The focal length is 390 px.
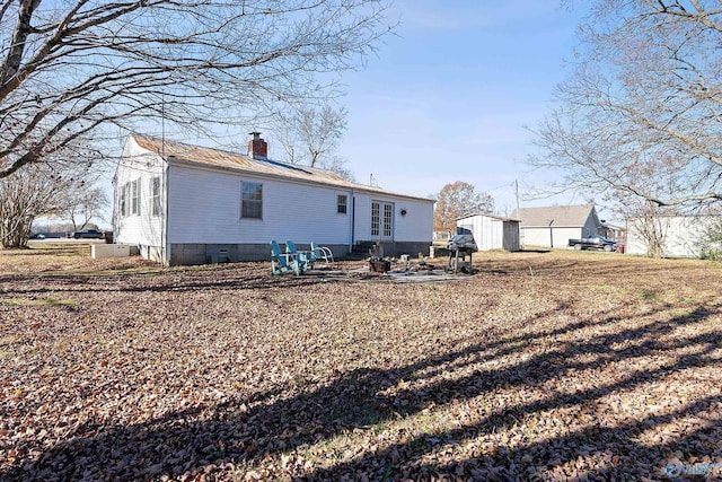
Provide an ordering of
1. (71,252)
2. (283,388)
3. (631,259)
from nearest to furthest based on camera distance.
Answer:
(283,388) → (71,252) → (631,259)

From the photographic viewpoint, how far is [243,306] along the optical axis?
260 inches

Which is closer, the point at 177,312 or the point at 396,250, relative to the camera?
the point at 177,312

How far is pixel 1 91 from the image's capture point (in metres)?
4.61

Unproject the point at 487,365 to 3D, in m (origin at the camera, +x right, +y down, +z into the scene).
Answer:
(1.34, 1.31, 4.09)

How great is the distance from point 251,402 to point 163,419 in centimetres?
65

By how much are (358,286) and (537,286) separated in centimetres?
449

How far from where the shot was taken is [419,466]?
94.2 inches

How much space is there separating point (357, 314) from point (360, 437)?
349 cm

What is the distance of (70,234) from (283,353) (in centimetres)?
5808

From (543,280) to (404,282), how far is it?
13.5 ft

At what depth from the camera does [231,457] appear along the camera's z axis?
2.47m

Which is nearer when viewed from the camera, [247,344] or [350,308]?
[247,344]

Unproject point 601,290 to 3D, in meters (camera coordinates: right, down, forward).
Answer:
(5.61, 1.16, 8.99)

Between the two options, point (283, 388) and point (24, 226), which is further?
point (24, 226)

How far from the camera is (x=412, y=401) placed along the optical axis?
325 cm

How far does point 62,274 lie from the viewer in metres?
9.87

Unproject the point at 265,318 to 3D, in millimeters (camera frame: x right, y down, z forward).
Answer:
(-1435, 1172, 5809)

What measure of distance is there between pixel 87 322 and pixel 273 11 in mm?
4768

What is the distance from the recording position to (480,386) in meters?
3.54

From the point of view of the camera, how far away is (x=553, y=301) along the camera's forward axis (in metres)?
7.52

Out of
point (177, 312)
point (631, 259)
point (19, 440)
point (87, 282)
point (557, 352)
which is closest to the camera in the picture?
point (19, 440)

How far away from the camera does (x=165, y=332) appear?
4988mm
